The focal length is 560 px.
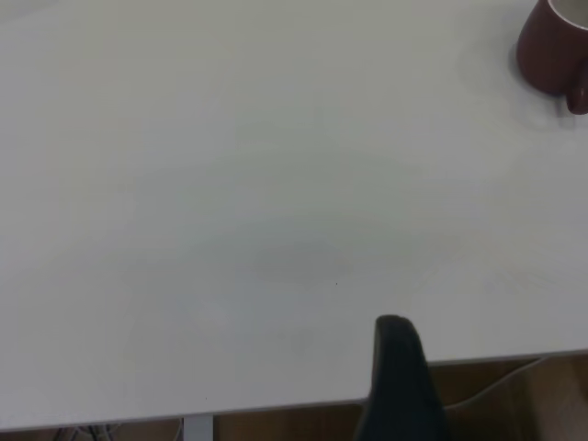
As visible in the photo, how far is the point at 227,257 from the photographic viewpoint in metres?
0.475

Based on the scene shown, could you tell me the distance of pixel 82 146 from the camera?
0.528 metres

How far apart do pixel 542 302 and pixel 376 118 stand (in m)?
0.217

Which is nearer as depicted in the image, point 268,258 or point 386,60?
point 268,258

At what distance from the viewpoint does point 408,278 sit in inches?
18.08

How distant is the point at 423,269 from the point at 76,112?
35.7 centimetres

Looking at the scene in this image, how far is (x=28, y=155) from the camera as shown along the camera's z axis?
0.527 meters

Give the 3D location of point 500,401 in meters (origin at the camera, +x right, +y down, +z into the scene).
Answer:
(0.375, 0.327, 1.065)

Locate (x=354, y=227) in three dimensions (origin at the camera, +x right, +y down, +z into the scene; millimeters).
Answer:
(46, 0, 481)

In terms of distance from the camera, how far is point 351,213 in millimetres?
486

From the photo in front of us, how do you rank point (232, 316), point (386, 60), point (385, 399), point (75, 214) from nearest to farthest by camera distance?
1. point (385, 399)
2. point (232, 316)
3. point (75, 214)
4. point (386, 60)

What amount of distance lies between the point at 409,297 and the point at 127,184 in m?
0.267

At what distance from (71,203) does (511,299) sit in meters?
0.382

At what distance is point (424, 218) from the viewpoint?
48.1 cm

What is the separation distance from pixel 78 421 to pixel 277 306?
0.170m

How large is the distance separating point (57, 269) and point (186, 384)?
151 millimetres

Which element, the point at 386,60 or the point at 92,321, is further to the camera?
the point at 386,60

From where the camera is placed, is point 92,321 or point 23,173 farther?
point 23,173

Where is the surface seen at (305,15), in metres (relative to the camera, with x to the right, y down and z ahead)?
(0.005, -0.219, 0.584)

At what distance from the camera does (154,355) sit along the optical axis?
1.454 ft

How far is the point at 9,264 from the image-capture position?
48.2cm

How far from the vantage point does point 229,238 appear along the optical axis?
18.98 inches

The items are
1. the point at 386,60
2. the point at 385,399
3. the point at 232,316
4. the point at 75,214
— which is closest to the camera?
the point at 385,399
